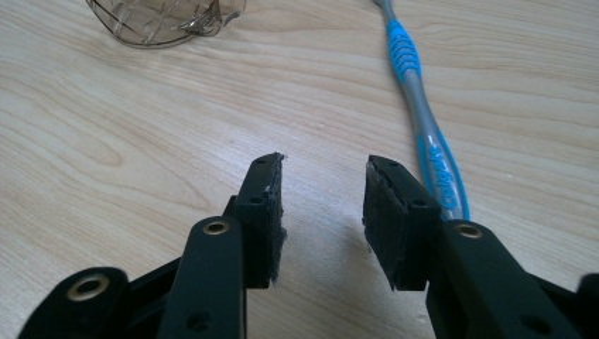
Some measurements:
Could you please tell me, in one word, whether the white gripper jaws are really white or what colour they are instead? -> Black
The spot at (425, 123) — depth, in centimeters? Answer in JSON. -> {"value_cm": 13.1}
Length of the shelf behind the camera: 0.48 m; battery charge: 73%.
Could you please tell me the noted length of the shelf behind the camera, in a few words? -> It is 0.48 m.
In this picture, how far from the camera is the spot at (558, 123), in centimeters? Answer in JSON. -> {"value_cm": 14.3}
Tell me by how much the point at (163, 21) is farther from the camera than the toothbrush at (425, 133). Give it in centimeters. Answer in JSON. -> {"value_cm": 3.7}
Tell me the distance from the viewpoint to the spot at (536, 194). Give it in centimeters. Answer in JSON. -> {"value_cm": 12.4}
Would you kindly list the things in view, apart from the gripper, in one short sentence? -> There is a grey and blue toothbrush and part of a see-through brownish object with a lined pattern, on a light wood-grain surface.
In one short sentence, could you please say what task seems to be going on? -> The gripper is open above the table, perhaps about to pick something up, though the exact task isn't clear.
